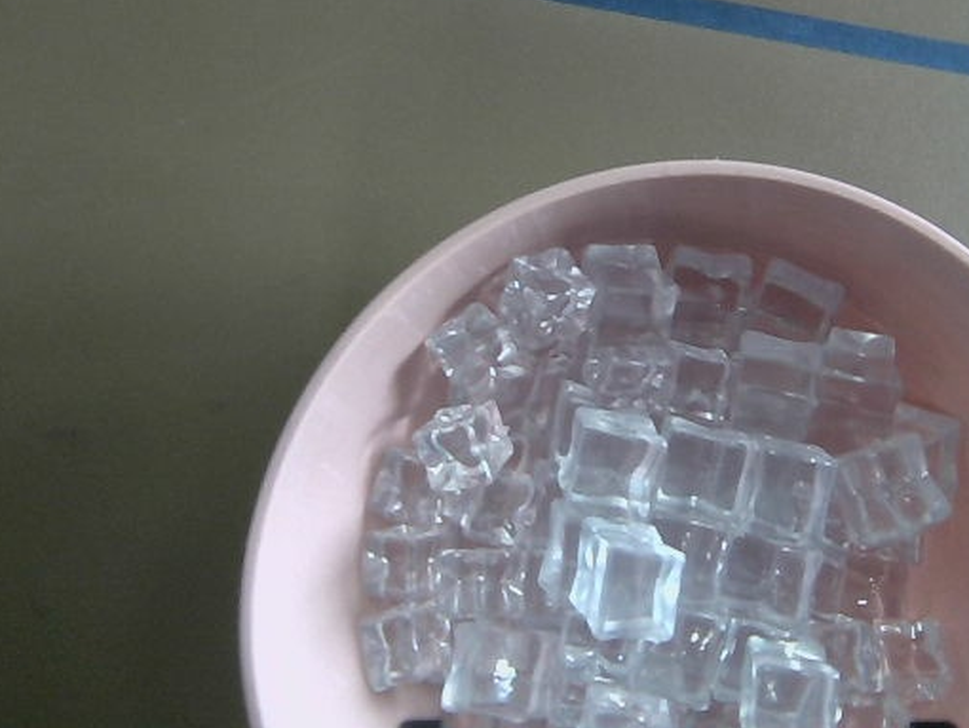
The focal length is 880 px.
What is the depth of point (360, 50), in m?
0.290
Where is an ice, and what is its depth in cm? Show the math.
Pixel: (626, 582)
Edges: (617, 638), (634, 523)
Size in the image = √((634 - 617)² + (638 - 523)²) = 116 px
Physical size ≈ 3.1 cm
Depth = focal length × physical size / size in the image = 880 × 3.1 / 116 = 23.5 cm
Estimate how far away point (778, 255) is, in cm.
24.7
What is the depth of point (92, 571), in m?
0.284
